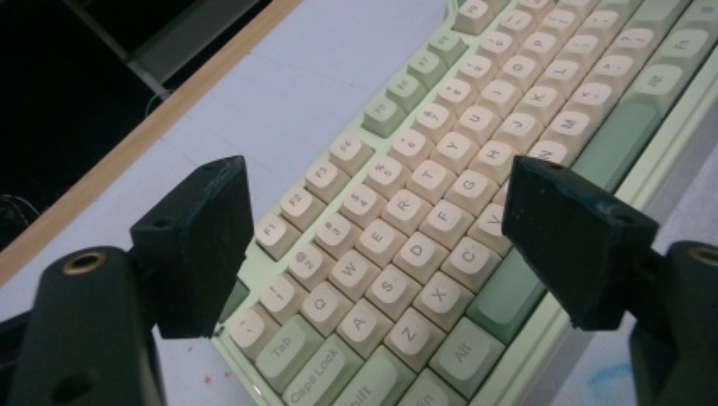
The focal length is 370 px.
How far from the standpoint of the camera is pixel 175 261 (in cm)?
7.3

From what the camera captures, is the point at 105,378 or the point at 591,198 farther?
the point at 591,198

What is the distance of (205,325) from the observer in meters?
0.081

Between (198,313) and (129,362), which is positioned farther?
(198,313)

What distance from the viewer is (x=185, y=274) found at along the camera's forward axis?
0.075 metres

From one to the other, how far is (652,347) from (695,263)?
0.058ft

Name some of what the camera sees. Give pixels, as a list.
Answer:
- keyboard (474, 142)

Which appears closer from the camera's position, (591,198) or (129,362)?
(129,362)

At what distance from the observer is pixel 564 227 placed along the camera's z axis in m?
0.087

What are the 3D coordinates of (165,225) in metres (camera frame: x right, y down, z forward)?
(-0.039, 0.005, 0.074)

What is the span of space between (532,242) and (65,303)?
0.104 metres

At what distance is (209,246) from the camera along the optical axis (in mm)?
83

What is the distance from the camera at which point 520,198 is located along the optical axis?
0.105 metres

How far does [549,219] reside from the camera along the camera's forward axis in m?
0.093

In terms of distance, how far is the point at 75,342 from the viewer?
0.053m

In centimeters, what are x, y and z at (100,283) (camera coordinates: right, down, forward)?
(-4.5, 1.4, 6.4)

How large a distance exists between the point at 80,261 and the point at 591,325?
0.350 feet

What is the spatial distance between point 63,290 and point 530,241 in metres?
0.105
